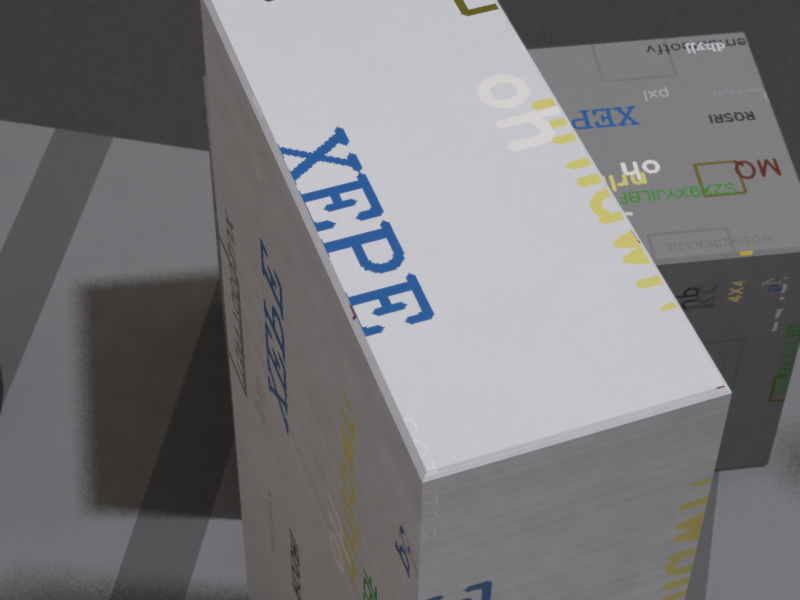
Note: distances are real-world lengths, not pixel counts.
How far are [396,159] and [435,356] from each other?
0.033 metres

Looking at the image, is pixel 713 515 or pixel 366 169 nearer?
pixel 366 169

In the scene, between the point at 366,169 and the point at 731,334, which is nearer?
the point at 366,169

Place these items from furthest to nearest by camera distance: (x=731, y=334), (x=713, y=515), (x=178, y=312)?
1. (x=178, y=312)
2. (x=713, y=515)
3. (x=731, y=334)

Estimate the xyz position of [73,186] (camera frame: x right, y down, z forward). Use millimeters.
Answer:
(-82, -28, 495)

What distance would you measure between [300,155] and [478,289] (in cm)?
3.2

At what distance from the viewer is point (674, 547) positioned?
9.92 inches

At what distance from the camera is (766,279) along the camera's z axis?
1.284 feet

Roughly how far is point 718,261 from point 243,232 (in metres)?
0.127

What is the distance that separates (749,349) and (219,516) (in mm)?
119

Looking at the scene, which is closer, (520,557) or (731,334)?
(520,557)

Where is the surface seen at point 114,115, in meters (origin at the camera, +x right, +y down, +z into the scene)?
(-0.214, -0.139, 1.485)

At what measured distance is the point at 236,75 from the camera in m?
0.265

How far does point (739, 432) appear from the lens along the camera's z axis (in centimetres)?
43.0

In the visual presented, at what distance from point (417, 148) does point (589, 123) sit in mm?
159

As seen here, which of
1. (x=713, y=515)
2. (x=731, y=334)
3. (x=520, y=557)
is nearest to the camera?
(x=520, y=557)

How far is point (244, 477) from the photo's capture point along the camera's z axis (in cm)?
35.5

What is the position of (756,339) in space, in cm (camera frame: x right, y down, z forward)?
(7.3, 0.8, 40.6)

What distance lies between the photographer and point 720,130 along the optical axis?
407 millimetres

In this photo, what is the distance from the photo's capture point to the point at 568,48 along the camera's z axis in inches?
16.65

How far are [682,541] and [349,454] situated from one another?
4.4 cm

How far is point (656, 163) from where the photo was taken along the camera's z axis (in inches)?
15.78

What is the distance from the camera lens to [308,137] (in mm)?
255
